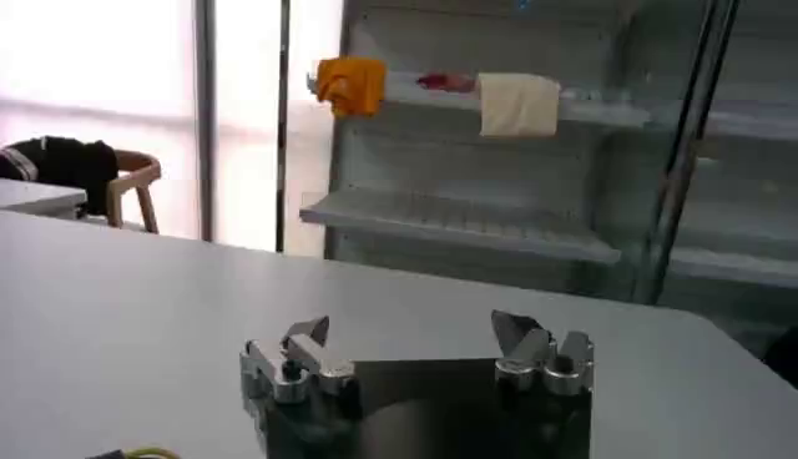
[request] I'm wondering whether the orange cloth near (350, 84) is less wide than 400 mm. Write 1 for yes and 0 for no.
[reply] 1
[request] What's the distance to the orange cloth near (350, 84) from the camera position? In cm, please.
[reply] About 108.3 cm.
